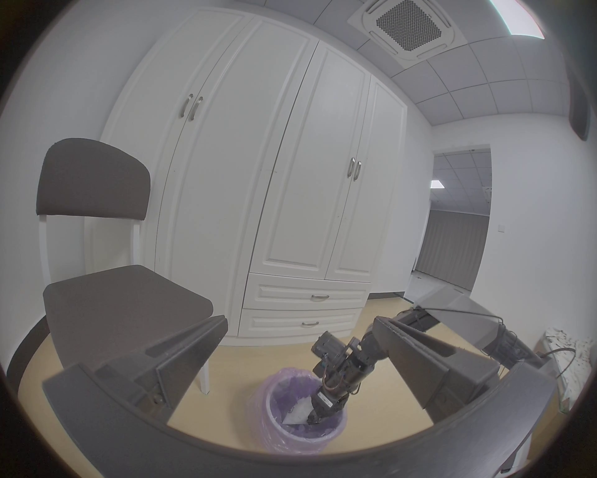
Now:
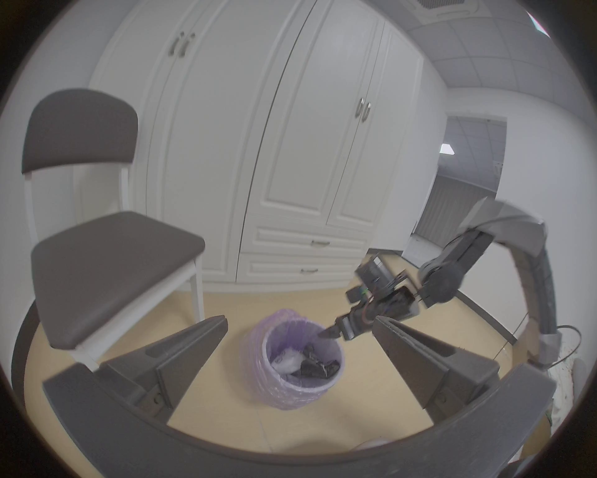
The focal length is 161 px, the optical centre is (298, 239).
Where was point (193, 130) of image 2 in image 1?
[201, 195]
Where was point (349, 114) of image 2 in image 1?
[342, 174]
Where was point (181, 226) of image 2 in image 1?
[186, 282]
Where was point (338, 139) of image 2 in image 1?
[332, 200]
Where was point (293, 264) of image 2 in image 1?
[294, 318]
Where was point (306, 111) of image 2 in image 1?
[303, 176]
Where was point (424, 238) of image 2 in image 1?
[425, 274]
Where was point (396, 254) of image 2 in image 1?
[398, 296]
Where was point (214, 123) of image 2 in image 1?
[220, 189]
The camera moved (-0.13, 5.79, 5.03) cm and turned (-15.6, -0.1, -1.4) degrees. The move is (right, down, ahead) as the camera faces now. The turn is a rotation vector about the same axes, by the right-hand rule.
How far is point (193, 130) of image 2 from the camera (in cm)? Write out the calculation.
In image 1: (201, 195)
Lens distortion: too large to triangulate
Estimated depth ~ 42.8 cm
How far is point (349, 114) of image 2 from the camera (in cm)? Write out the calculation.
In image 1: (342, 174)
Lens distortion: too large to triangulate
Estimated depth ~ 59.3 cm
